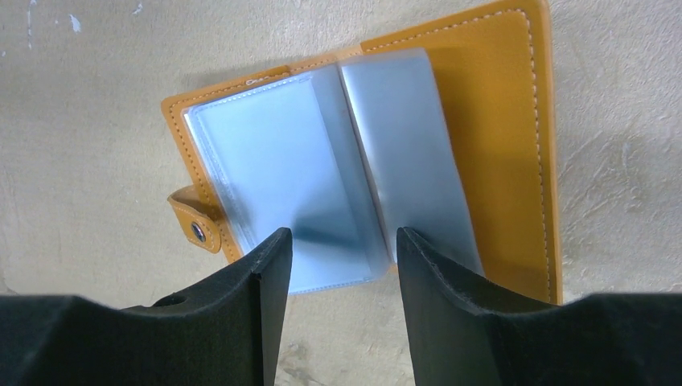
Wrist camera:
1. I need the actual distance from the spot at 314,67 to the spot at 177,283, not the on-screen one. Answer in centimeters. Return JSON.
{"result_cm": 16.3}
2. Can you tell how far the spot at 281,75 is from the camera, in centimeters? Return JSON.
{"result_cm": 14.5}
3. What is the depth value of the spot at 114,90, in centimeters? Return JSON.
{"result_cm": 17.1}
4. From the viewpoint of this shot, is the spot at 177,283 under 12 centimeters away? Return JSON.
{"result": false}
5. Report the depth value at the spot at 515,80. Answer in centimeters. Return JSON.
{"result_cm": 11.6}
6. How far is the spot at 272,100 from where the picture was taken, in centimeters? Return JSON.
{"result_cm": 12.7}
